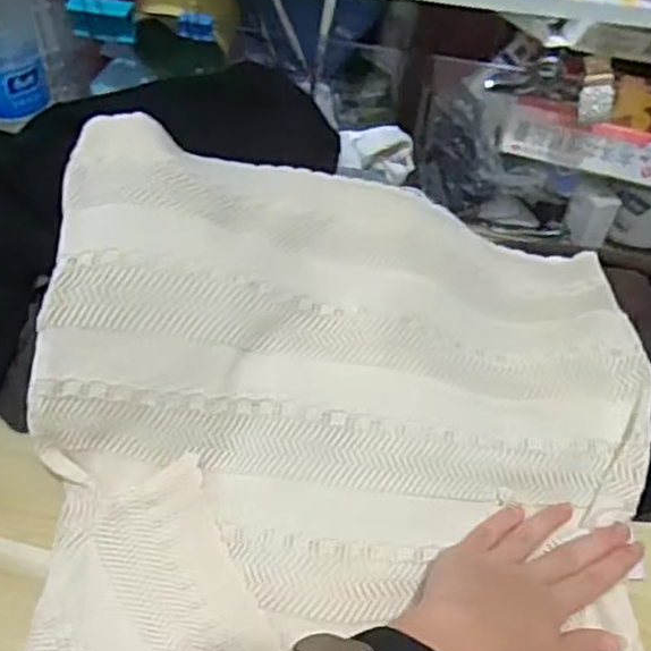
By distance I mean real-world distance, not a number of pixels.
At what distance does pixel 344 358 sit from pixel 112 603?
20.6 centimetres

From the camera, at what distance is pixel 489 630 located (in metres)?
0.337

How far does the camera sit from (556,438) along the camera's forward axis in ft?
1.507

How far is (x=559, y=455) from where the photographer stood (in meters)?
0.458

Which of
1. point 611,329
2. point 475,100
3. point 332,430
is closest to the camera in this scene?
point 332,430

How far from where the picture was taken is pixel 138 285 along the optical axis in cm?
43.5

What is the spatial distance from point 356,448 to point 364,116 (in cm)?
31.2

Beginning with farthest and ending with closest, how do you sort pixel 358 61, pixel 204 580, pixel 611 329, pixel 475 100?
pixel 358 61
pixel 475 100
pixel 611 329
pixel 204 580

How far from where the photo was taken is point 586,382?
49.1 centimetres

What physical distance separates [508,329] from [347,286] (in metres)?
0.120

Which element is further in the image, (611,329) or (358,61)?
(358,61)

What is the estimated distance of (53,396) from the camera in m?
0.424

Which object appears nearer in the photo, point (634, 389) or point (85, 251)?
point (85, 251)

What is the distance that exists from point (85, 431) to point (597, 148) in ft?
1.446

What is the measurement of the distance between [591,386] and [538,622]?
0.176 m

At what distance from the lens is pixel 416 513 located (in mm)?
439

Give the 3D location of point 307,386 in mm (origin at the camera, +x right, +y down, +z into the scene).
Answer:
(-12, 39, 450)

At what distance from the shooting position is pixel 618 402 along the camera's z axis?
18.83 inches

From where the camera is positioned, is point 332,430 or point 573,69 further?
point 573,69

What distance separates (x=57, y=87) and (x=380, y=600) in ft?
1.674

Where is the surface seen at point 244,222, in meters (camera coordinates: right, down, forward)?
(-0.055, -0.066, 0.485)

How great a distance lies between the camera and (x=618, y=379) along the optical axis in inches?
19.42

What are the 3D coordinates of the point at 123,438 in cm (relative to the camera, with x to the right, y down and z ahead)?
(-12.7, 7.1, 43.7)
